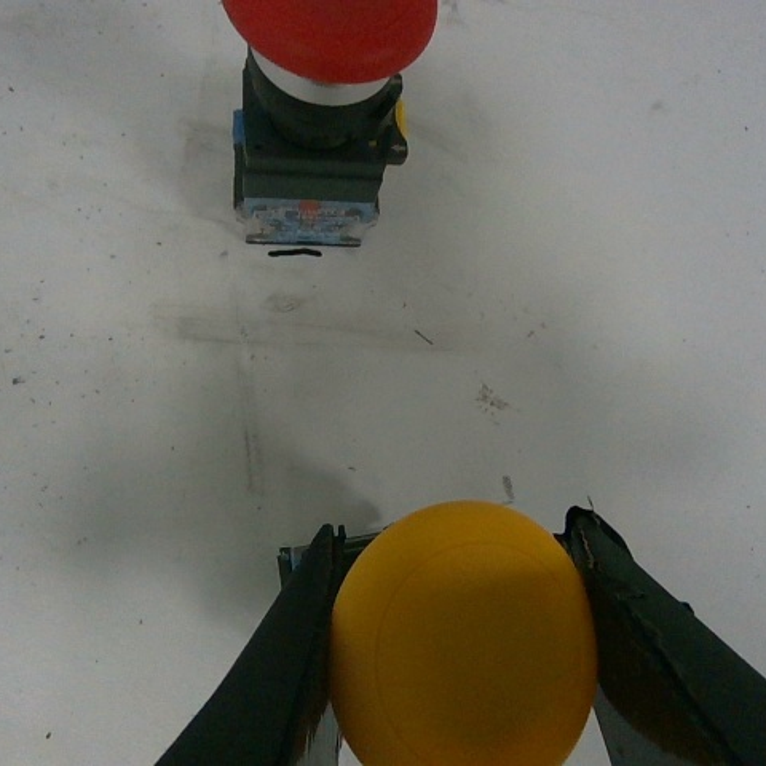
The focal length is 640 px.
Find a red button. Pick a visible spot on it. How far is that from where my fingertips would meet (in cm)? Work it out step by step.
Where the fingertips would meet: pixel (427, 533), depth ≈ 10.0 cm
Red button: pixel (329, 40), depth ≈ 11.2 cm
Ahead = object depth - fingertip depth = 11.2 - 10.0 = 1.2 cm
Right of the fingertips ≈ -1.6 cm
Down from the fingertips ≈ -8.5 cm
Straight-line distance = √(ahead² + right² + down²) = √(1.2² + (-1.6)² + (-8.5)²) = 8.7 cm
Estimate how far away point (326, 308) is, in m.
0.179
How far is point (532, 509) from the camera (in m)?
0.175
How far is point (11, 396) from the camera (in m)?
0.158
